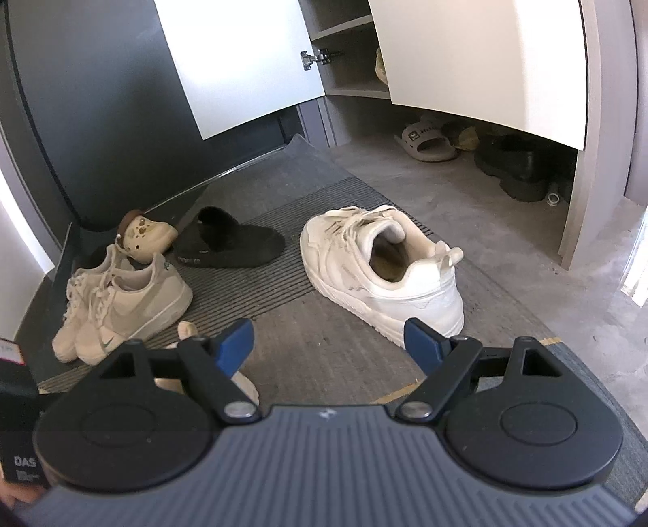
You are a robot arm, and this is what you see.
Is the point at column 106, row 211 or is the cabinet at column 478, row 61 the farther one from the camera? point at column 106, row 211
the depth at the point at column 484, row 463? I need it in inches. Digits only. 1.5
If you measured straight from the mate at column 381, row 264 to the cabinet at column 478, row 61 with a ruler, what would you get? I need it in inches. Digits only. 12.1
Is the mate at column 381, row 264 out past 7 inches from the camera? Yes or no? yes
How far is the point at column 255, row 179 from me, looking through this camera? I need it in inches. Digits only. 33.0
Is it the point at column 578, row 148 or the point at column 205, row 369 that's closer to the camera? point at column 205, row 369
